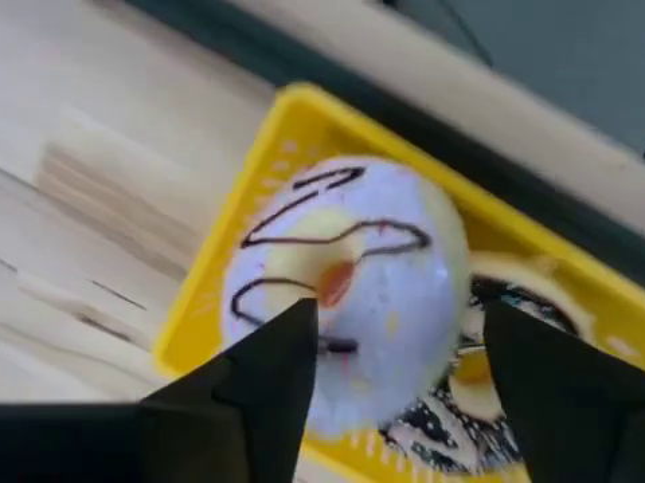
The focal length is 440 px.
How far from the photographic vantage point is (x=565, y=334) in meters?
0.080

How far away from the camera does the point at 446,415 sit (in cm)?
14.0

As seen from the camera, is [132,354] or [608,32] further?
[608,32]

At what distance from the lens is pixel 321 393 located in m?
0.113

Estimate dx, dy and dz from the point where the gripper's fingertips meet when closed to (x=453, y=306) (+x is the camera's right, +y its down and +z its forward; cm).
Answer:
(1.3, -0.3, 0.1)

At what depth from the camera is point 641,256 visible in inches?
6.19

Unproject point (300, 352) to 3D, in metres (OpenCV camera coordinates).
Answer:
(-0.004, 0.022, 0.085)

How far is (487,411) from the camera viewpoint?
13.9 cm

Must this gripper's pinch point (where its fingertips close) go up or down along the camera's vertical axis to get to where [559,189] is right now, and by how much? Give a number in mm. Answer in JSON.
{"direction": "up", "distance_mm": 39}

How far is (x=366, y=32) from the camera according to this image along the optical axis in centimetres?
17.4

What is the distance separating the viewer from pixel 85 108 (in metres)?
0.207

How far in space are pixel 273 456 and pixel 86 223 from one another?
187 mm

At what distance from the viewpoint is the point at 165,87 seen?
7.79 inches

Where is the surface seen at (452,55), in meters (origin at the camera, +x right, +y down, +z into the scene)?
(0.052, -0.075, 0.171)

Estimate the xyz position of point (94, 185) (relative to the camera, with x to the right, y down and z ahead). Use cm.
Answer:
(-10.7, -2.6, 21.5)

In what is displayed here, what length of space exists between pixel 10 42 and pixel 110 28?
48mm

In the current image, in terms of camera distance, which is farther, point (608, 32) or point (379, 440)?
point (608, 32)

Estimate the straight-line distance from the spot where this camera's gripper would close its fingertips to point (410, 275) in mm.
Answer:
11

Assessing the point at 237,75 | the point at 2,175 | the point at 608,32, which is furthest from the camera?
the point at 608,32

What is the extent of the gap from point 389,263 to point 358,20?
0.115 meters

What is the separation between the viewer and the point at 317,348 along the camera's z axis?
105mm

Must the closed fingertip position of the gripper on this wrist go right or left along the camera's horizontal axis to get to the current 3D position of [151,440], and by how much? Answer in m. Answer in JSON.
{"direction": "left", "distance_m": 0.035}

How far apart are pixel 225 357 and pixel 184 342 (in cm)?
9.9

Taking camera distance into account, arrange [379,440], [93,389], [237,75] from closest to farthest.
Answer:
[379,440], [237,75], [93,389]

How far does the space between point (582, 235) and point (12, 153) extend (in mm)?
256

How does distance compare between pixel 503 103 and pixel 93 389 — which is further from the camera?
pixel 93 389

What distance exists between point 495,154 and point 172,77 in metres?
0.141
